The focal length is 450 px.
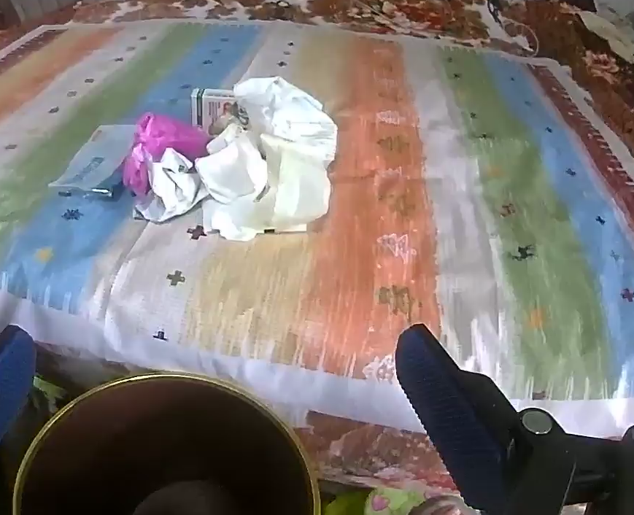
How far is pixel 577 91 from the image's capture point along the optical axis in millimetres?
819

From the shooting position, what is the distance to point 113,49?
2.642ft

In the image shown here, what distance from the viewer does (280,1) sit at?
106.2 cm

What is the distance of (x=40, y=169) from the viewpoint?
0.486 meters

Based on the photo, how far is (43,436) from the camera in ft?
1.019

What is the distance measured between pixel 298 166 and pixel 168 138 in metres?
0.157

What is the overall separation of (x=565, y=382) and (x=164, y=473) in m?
0.463

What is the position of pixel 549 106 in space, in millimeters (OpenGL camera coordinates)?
(459, 265, -743)

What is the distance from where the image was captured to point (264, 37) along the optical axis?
0.869m

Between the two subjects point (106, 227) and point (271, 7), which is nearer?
point (106, 227)

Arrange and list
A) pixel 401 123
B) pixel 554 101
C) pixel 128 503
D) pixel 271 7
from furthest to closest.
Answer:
pixel 271 7, pixel 554 101, pixel 401 123, pixel 128 503

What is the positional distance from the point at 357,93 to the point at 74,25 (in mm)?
829

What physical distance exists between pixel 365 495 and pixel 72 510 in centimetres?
37.6

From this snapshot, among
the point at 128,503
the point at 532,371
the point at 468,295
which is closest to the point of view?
the point at 532,371

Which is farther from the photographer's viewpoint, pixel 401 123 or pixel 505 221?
pixel 401 123

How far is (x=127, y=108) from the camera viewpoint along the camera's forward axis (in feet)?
2.018

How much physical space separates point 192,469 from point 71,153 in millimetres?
446

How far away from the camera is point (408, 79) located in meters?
0.752

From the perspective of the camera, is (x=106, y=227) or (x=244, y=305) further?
(x=106, y=227)

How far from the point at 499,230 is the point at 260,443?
329 millimetres

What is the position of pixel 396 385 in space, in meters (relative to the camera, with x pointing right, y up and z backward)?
(0.069, -0.105, -0.358)

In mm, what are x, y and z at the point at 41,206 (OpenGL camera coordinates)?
(-309, 54, -436)

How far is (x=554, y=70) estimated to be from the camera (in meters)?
0.885
